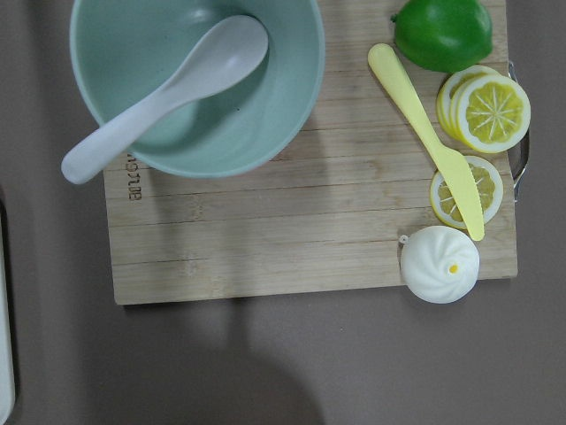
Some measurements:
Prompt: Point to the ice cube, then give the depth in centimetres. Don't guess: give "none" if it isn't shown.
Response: none

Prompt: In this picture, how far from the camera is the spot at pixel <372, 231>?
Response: It's 32.8 cm away.

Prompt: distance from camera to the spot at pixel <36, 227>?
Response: The spot at pixel <36, 227> sits about 33.9 cm away.

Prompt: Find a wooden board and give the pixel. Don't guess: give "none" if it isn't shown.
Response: <292, 239>

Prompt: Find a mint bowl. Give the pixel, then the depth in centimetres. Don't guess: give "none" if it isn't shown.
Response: <256, 124>, 26.2 cm

